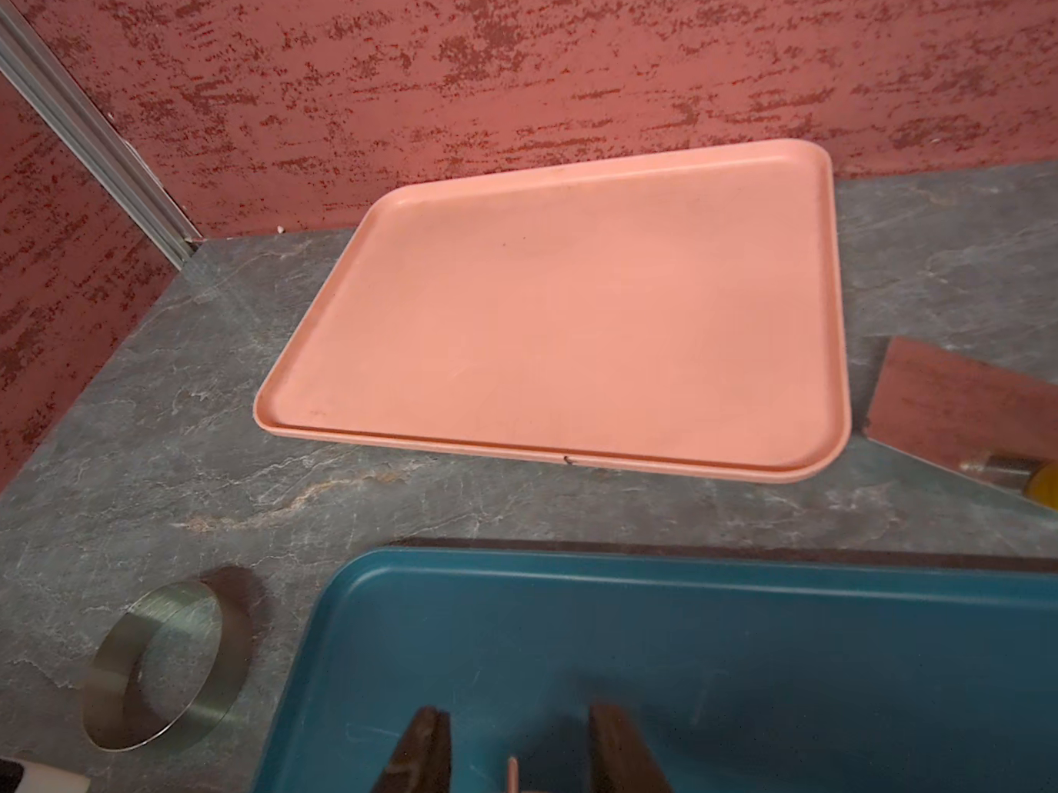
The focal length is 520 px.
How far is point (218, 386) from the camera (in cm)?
43.1
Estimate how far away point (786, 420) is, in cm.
27.1
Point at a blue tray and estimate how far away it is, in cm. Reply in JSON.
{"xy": [919, 738], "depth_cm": 18.8}
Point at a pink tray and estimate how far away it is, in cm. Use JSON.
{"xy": [596, 314], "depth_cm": 34.9}
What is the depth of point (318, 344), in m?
0.42
